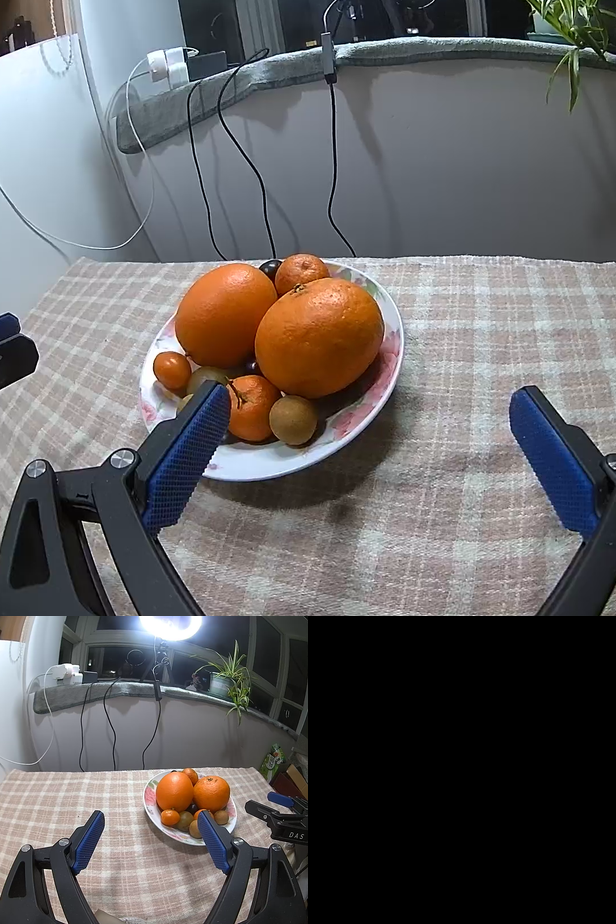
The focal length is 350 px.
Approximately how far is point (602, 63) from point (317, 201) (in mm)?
438

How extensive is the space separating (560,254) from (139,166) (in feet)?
2.350

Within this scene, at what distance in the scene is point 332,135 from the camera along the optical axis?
417 mm

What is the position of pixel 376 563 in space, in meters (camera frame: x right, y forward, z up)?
(0.026, 0.131, -0.122)

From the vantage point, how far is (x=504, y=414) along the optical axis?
0.171 m

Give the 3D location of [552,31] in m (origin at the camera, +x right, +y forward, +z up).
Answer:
(0.292, 0.251, 0.355)

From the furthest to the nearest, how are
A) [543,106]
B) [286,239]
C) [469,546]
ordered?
[286,239] > [543,106] > [469,546]

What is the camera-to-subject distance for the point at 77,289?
426 mm

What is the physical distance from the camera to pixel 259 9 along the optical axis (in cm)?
85.1

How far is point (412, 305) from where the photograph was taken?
0.258 m

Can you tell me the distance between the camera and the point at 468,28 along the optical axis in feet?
2.412

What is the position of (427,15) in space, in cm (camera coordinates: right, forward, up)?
(33.3, 77.1, 93.1)

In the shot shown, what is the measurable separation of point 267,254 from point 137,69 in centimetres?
48.3

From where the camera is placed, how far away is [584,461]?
0.192 feet

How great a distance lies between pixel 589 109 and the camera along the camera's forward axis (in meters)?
0.264

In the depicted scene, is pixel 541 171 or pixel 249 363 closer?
pixel 249 363

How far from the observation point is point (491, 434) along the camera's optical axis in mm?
165

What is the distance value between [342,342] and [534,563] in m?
0.147

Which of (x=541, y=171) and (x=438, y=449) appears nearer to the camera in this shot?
(x=438, y=449)

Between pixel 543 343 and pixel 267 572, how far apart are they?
0.721ft

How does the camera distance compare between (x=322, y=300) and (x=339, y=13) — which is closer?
(x=322, y=300)

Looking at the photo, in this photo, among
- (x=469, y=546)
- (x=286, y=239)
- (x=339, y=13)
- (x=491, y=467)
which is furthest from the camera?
(x=286, y=239)

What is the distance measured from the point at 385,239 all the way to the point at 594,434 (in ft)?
1.326
